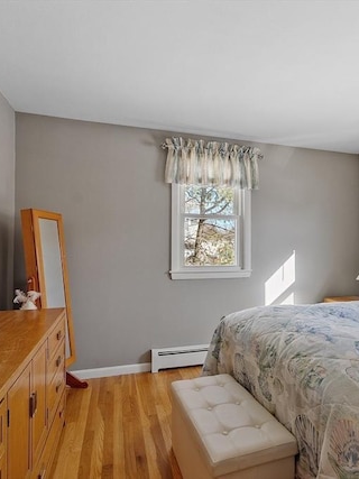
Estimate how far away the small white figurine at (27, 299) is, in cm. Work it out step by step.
Endpoints: (13, 299), (38, 299)
Actual size ≈ 18.7 cm
Apparent size = 38 - 13 = 25 px
Focal length ≈ 320 px
Depth = focal length · actual size / apparent size = 320 · 18.7 / 25 = 239.4 cm
